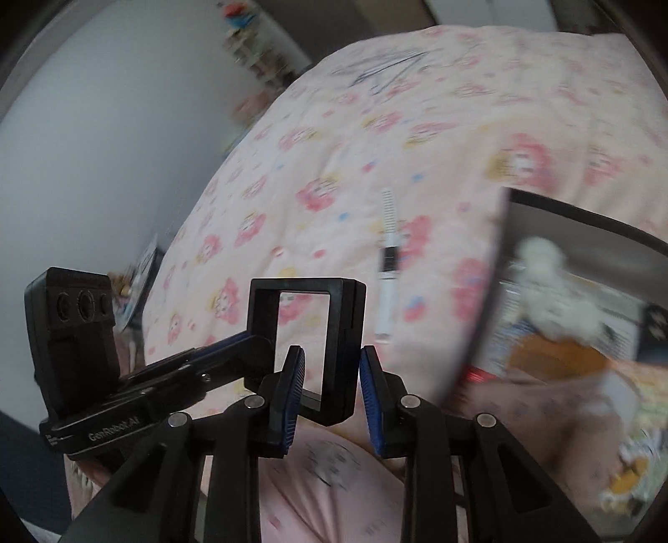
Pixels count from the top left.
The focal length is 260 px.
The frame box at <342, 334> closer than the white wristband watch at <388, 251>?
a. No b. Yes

b.

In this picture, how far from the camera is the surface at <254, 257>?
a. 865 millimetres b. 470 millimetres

b.

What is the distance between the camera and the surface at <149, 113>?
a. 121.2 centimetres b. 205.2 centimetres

a.

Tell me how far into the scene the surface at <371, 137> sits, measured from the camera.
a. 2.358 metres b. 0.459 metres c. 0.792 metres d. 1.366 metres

b.

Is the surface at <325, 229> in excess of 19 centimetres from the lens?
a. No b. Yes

b.

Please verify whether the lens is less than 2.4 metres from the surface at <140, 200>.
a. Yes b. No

a.

